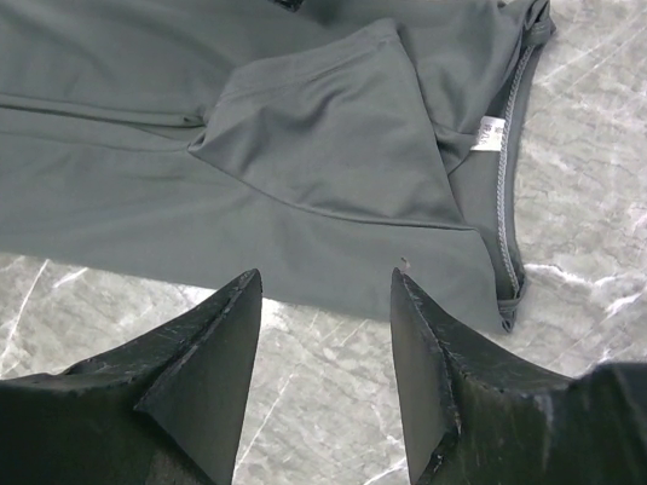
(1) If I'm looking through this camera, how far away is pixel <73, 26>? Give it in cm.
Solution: Pixel <73, 26> is at a depth of 37.2 cm.
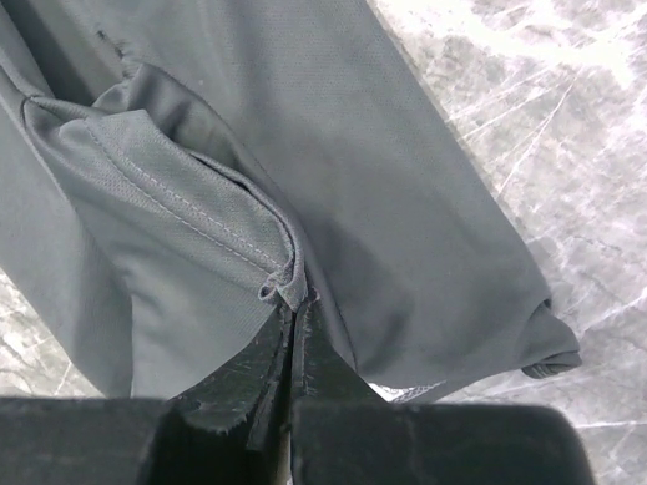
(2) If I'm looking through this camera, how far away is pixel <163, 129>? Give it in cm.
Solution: Pixel <163, 129> is at a depth of 20.5 cm.
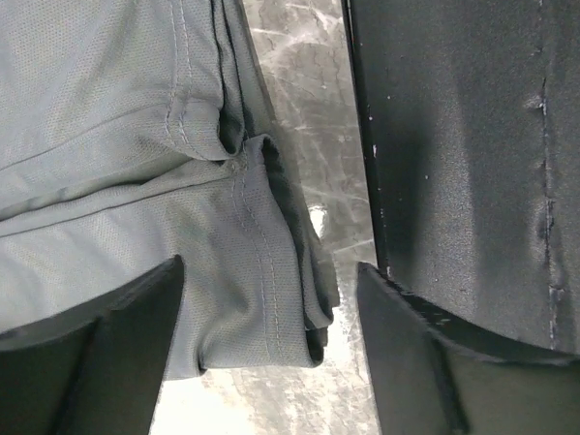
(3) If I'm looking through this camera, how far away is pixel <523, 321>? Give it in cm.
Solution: Pixel <523, 321> is at a depth of 15.5 cm.
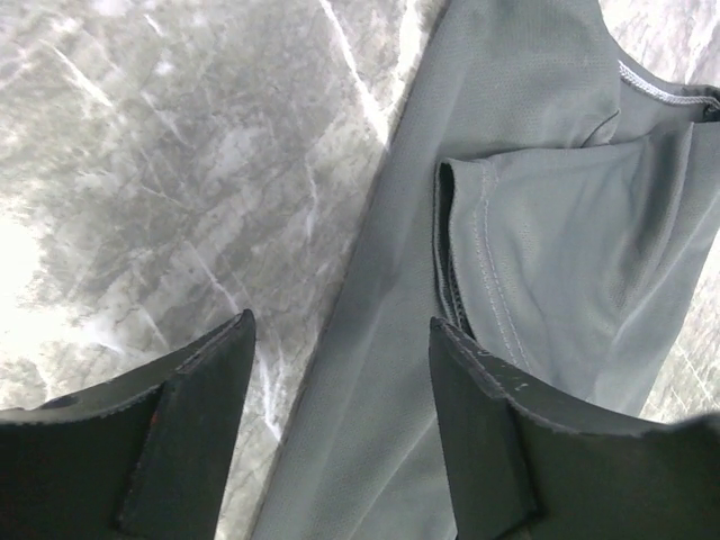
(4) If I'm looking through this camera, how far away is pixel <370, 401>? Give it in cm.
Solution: Pixel <370, 401> is at a depth of 18.3 cm.
